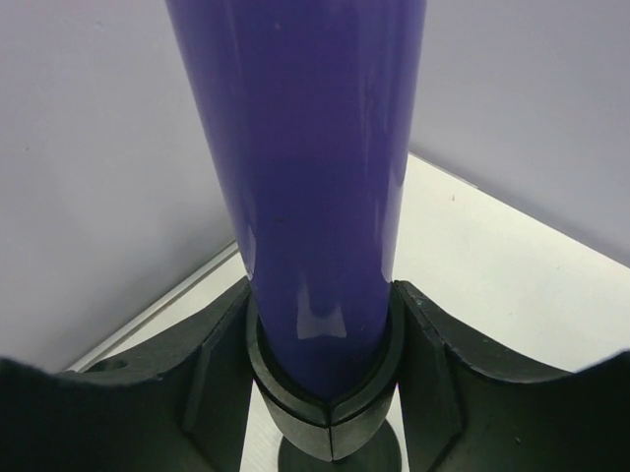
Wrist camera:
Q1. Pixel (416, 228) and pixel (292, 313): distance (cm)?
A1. 47.5 centimetres

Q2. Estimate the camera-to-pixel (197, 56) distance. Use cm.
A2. 6.2 centimetres

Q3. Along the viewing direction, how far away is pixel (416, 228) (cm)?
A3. 54.9 centimetres

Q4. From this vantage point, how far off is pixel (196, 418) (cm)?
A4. 7.5 centimetres

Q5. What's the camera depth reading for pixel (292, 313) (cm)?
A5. 9.5 centimetres

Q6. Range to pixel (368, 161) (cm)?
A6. 7.2 centimetres

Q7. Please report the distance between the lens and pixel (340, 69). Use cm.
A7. 6.0 centimetres

